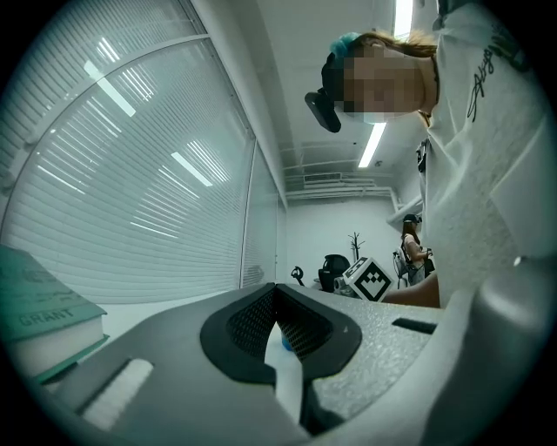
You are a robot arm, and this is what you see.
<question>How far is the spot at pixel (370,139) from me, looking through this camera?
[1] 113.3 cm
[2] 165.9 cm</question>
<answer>[2] 165.9 cm</answer>
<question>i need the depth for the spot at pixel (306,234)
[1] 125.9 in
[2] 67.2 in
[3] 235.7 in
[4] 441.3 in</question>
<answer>[1] 125.9 in</answer>
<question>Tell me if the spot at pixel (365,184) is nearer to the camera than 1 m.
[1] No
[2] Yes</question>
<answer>[1] No</answer>
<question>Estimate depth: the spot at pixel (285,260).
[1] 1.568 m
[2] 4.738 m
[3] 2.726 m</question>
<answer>[3] 2.726 m</answer>
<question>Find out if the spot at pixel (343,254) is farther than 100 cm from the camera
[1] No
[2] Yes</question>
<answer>[2] Yes</answer>
